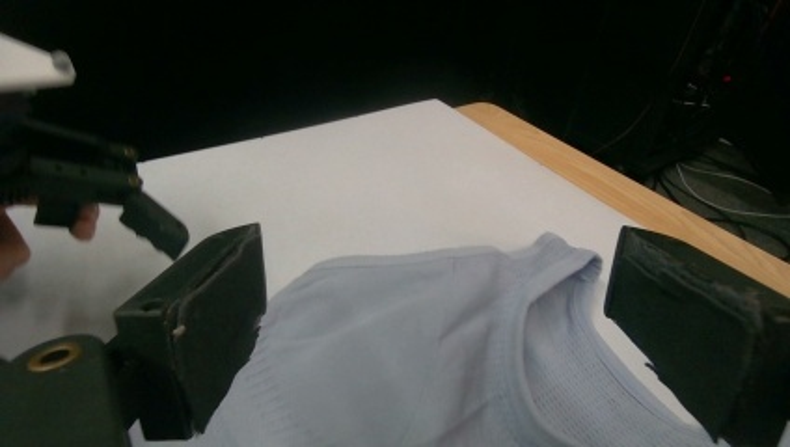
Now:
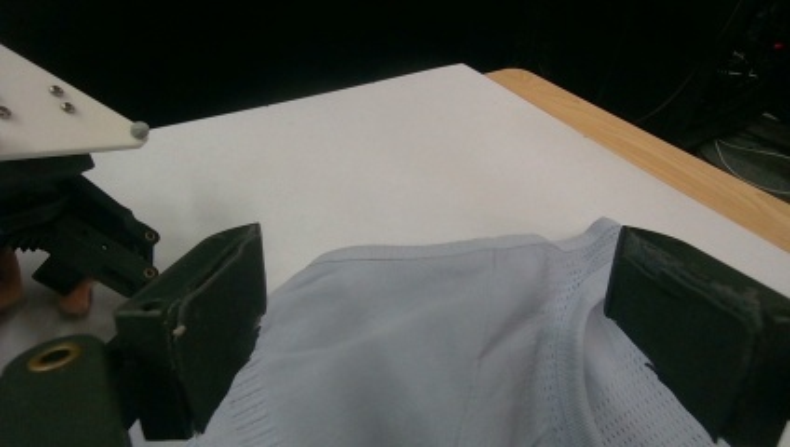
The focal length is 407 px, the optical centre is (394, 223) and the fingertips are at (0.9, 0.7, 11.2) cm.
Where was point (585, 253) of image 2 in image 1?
[530, 260]
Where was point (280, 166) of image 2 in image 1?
[275, 191]
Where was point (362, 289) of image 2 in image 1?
[349, 290]
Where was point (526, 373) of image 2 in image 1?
[477, 352]
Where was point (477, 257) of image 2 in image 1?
[441, 264]
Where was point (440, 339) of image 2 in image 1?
[410, 327]
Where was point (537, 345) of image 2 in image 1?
[488, 331]
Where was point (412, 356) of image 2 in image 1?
[388, 340]
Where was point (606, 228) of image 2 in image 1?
[549, 240]
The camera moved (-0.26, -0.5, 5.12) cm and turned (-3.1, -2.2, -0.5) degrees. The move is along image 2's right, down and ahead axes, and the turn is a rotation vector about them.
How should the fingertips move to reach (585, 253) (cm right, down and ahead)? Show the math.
Same point in image 1: (530, 260)
Lens distortion: small
Corrected for the turn = (530, 260) rotated by (3.1, 2.2, 0.5) degrees = (547, 240)
Shift in x = 547 − 585 = -38 px
Pixels from centre = 547 − 394 = 153 px
Depth = (focal length × move right − pixels from centre × move ahead) / shift = (407 × (-0.26) − 153 × 5.12) / (-38) = (-105.82 − 783.36) / (-38) = -889.18 / (-38) = 23.4 cm
Right of the camera = (x − centre x) × depth / focal length = (585 − 394) × 23.4 / 407 = 11.0 cm
Down from the camera = (y − centre y) × depth / focal length = (253 − 223) × 23.4 / 407 = 1.7 cm
Offset = (right, down, depth) − fingertips = (11.0, 1.7, 23.4) − (0.9, 0.7, 11.2) = (10.1, 1.0, 12.2) cm
Would closing now pinch that exact spot? no
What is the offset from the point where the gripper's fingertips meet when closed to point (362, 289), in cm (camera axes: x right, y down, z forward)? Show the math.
Same point in image 1: (349, 290)
Lens distortion: small
Corrected for the turn = (349, 290) rotated by (3.1, 2.2, 0.5) degrees = (365, 267)
Shift in y = 267 − 289 = -22 px
Pixels from centre = 267 − 223 = 44 px
Depth = (focal length × move down − pixels from centre × move ahead) / shift = (407 × (-0.5) − 44 × 5.12) / (-22) = (-203.5 − 225.28) / (-22) = -428.78 / (-22) = 19.5 cm
Right of the camera = (x − centre x) × depth / focal length = (362 − 394) × 19.5 / 407 = -1.5 cm
Down from the camera = (y − centre y) × depth / focal length = (289 − 223) × 19.5 / 407 = 3.2 cm
Offset = (right, down, depth) − fingertips = (-1.5, 3.2, 19.5) − (0.9, 0.7, 11.2) = (-2.4, 2.5, 8.3) cm
Would closing now pinch that exact spot? no
